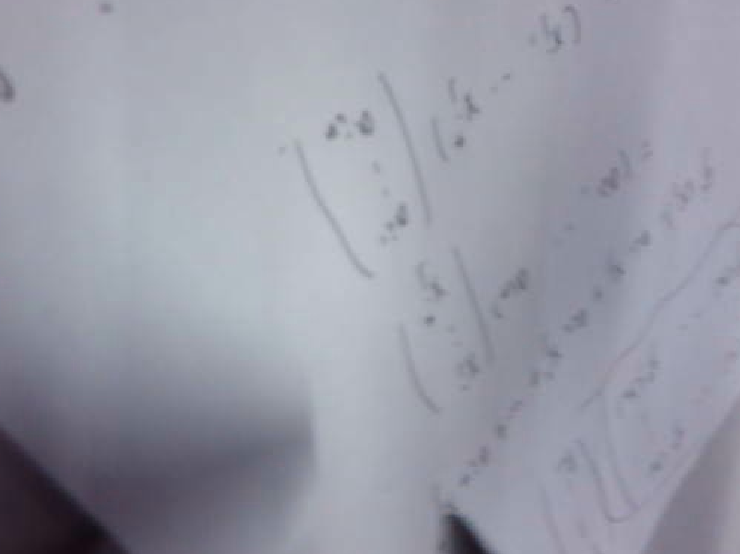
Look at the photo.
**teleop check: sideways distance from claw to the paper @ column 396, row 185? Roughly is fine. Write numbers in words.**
Right by two centimetres

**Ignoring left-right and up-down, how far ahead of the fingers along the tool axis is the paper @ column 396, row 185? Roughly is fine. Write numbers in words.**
Five centimetres

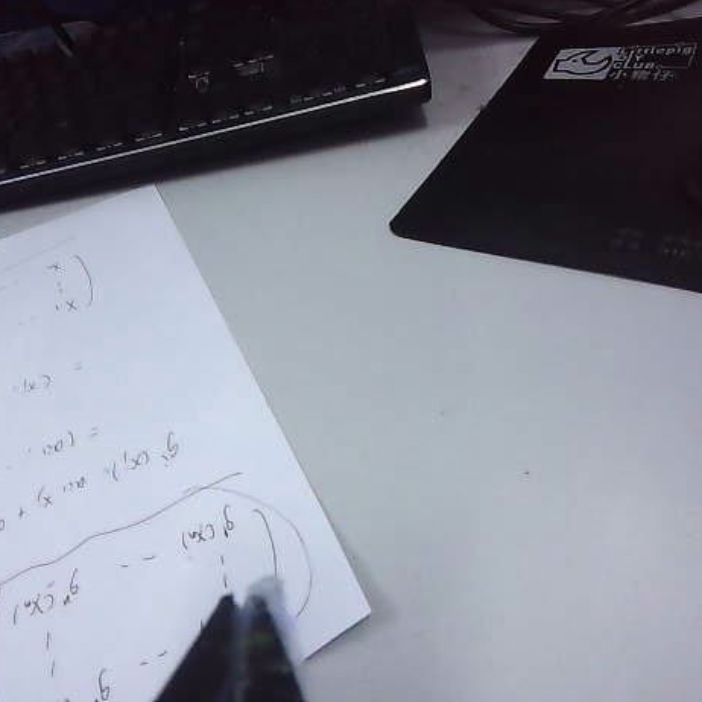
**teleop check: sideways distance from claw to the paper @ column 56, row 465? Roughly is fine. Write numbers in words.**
Left by nine centimetres

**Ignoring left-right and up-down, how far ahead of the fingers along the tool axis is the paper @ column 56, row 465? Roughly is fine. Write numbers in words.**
Thirteen centimetres

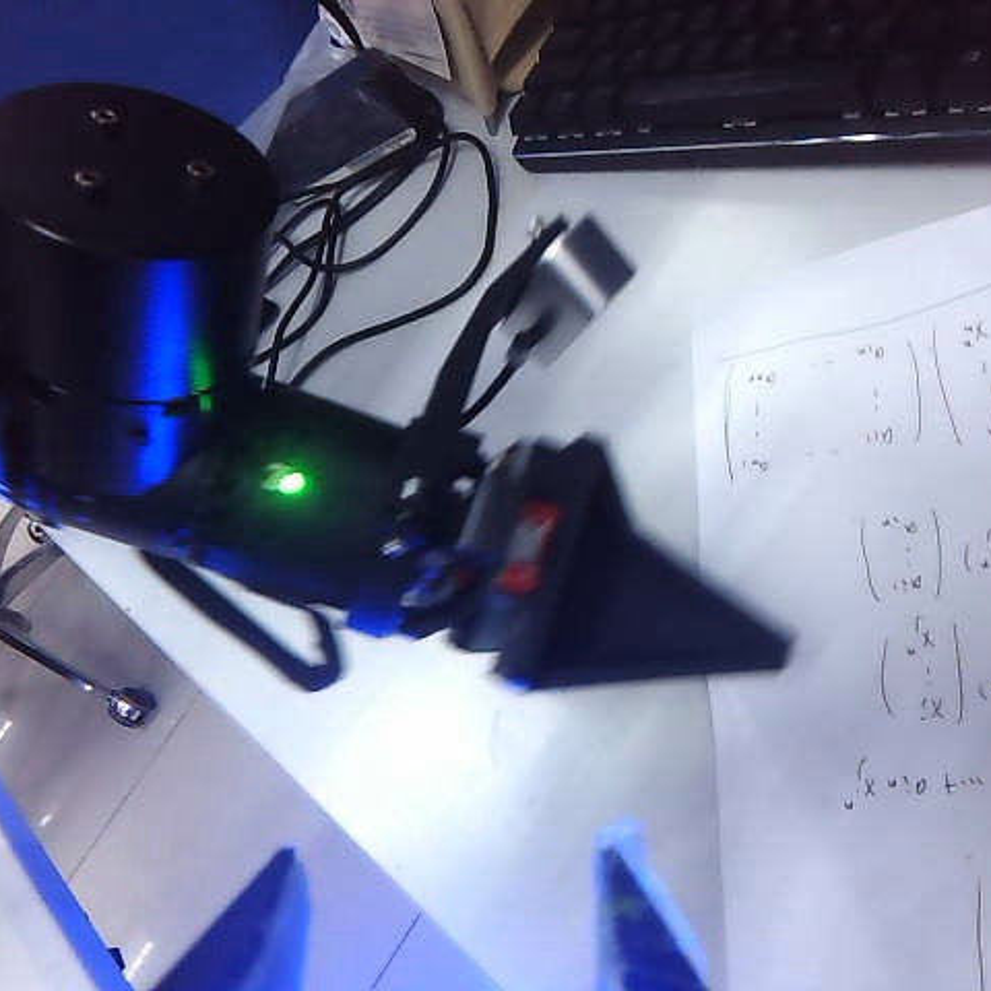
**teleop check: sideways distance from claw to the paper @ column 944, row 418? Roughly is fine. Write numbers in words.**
Right by fourteen centimetres

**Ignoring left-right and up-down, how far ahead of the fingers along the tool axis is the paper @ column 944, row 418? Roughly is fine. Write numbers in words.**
Twenty-two centimetres

